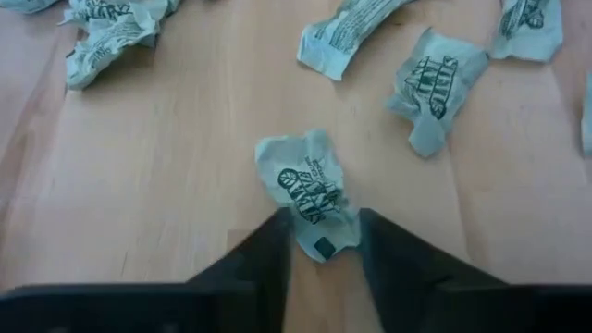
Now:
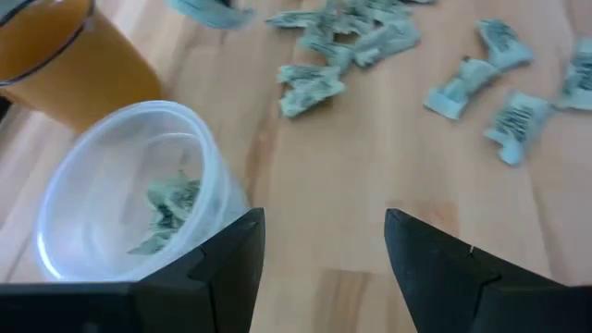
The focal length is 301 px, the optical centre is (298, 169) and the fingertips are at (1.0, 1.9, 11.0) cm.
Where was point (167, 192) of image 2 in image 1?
out of view
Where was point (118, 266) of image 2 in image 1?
out of view
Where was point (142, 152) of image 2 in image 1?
out of view
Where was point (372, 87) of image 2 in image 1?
[219, 31]
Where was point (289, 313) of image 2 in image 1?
out of view
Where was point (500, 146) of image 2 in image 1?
[410, 126]
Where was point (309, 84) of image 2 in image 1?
[109, 27]
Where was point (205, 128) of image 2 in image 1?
out of view
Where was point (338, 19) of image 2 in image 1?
out of view
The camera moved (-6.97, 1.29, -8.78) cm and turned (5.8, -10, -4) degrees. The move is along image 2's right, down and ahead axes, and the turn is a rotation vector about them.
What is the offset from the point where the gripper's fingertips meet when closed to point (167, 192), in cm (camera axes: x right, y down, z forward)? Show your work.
In image 1: out of view, so can't triangulate
Depth ≈ 21.4 cm
Right of the camera = (x − centre x) × depth / focal length = (167 − 298) × 21.4 / 301 = -9.3 cm
Down from the camera = (y − centre y) × depth / focal length = (192 − 169) × 21.4 / 301 = 1.6 cm
Offset = (right, down, depth) − fingertips = (-9.3, 1.6, 21.4) − (1.0, 1.9, 11.0) = (-10.3, -0.3, 10.4) cm
If I closed now, would that point be between the fingertips? no
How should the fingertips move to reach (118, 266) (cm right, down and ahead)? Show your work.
In image 1: out of view, so can't triangulate
Depth ≈ 17.3 cm
Right of the camera ≈ -10.5 cm
Down from the camera ≈ 5.7 cm
Offset = (right, down, depth) − fingertips = (-10.5, 5.7, 17.3) − (1.0, 1.9, 11.0) = (-11.5, 3.8, 6.3) cm
If I closed now, would that point be between the fingertips? no
